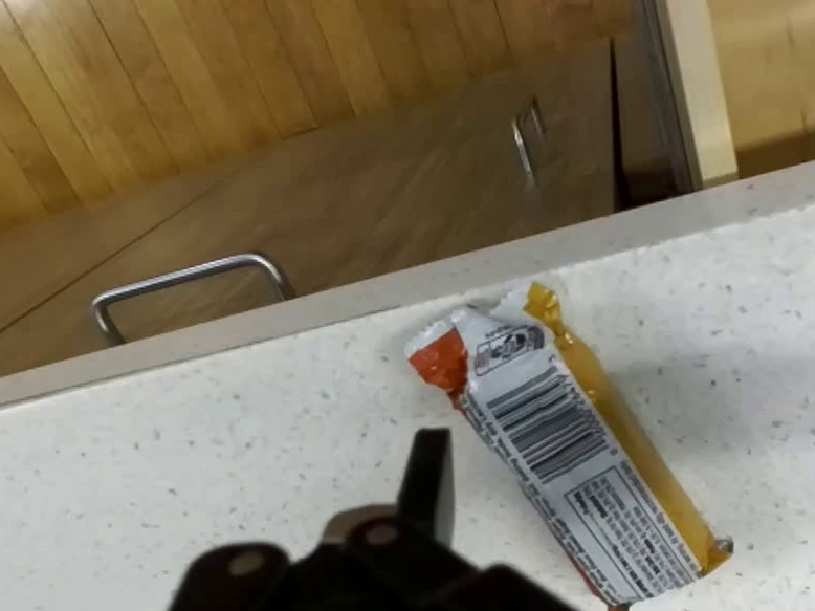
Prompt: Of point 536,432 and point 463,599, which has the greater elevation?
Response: point 463,599

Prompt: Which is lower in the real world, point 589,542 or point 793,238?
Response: point 793,238

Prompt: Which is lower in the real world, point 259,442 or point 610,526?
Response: point 259,442

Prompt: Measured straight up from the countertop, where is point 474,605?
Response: around 144 millimeters

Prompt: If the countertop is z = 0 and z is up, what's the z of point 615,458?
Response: around 24 millimeters

